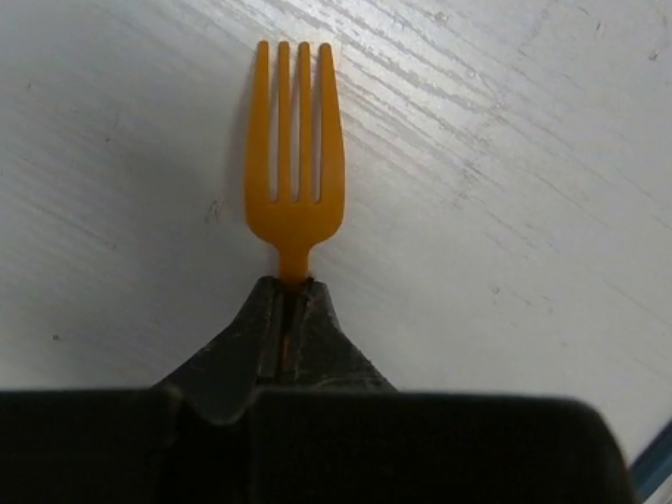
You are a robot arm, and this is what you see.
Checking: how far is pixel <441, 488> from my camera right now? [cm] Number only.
3.2
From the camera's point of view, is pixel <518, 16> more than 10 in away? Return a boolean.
False
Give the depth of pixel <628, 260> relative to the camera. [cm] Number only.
16.6
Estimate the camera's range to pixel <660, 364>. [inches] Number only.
7.0
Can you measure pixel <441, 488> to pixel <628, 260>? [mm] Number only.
155
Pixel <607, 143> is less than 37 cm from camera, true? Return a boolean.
True
